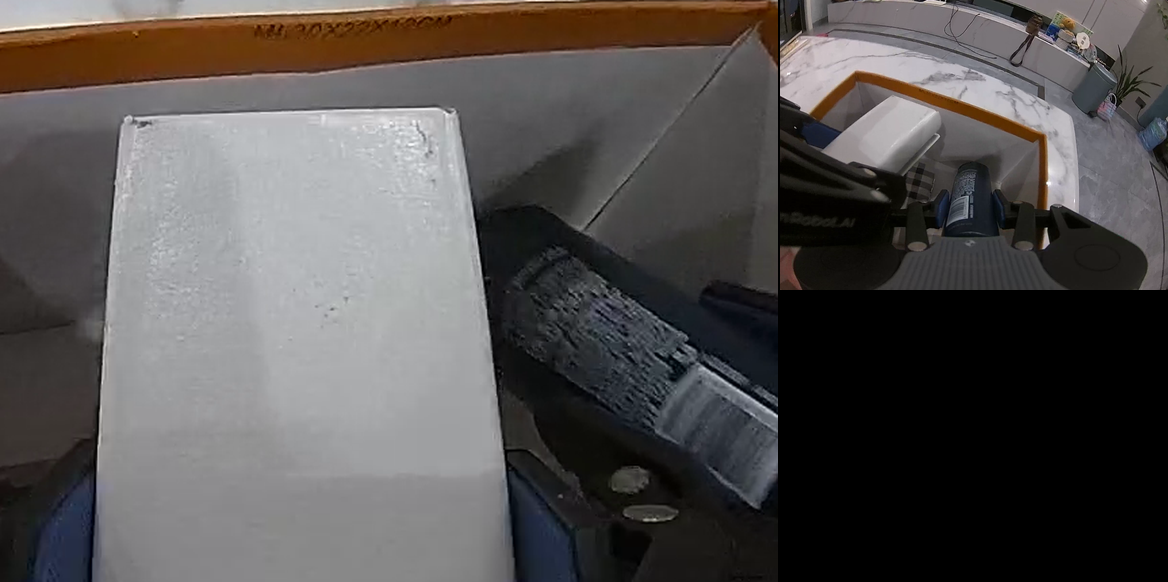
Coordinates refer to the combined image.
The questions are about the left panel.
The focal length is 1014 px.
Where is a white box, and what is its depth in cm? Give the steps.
Pixel: (296, 408)
Edge pixels: (98, 453), (500, 423)
Size in the image = √((500 - 98)² + (453 - 423)²) = 403 px
Real size ≈ 5.5 cm
Depth = focal length · real size / size in the image = 1014 · 5.5 / 403 = 13.8 cm
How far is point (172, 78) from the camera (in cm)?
18.3
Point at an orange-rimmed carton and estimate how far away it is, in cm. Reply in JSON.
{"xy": [445, 29], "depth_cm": 19.5}
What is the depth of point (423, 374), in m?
0.139
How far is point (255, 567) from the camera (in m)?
0.124
